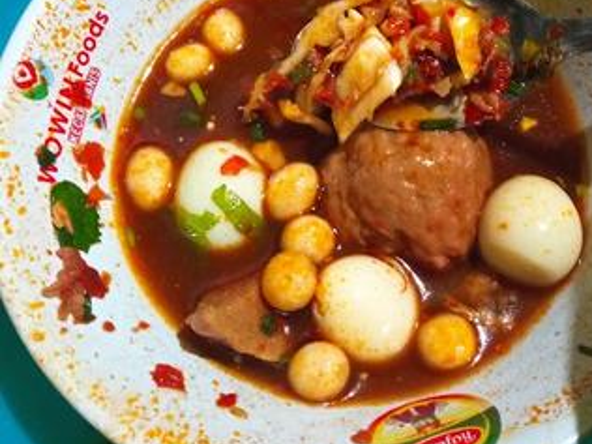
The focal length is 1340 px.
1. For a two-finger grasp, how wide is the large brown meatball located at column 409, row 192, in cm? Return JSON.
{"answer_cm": 4.7}
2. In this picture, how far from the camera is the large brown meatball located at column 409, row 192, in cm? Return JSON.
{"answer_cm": 39.3}
